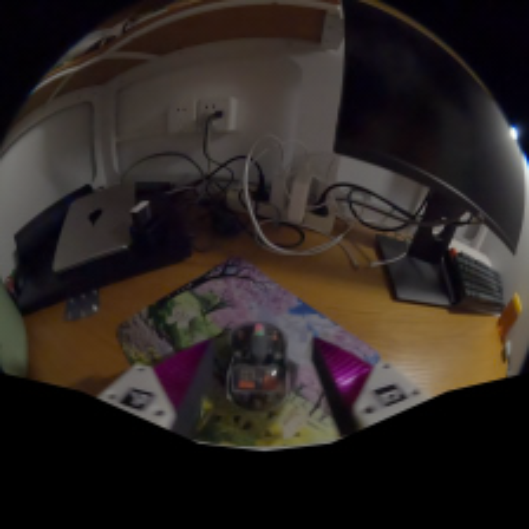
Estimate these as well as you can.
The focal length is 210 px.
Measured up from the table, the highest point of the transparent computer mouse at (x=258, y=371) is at 3.8 cm.
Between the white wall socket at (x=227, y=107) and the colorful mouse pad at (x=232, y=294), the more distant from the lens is the white wall socket.
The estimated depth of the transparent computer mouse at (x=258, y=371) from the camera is 15.8 cm.
